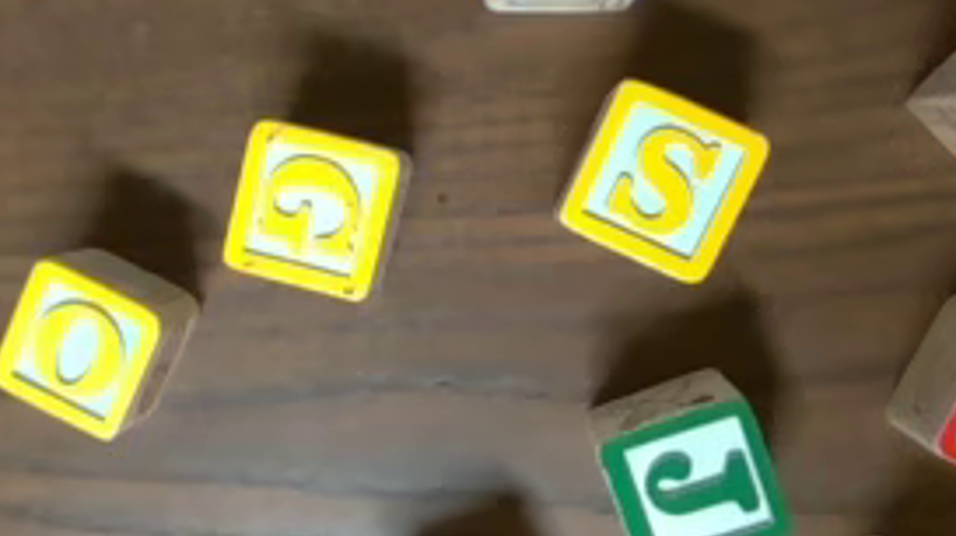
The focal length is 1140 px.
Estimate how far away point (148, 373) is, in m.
0.24
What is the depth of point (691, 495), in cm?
22.0
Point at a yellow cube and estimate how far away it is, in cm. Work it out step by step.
Location: (674, 162)
Edge pixels: (628, 257), (697, 108)
Size in pixels = sqrt((697 - 628)^2 + (257 - 108)^2) = 164 px
True size: about 3.0 cm
Depth = focal length * true size / size in pixels = 1140 * 3.0 / 164 = 20.9 cm
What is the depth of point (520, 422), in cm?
25.4
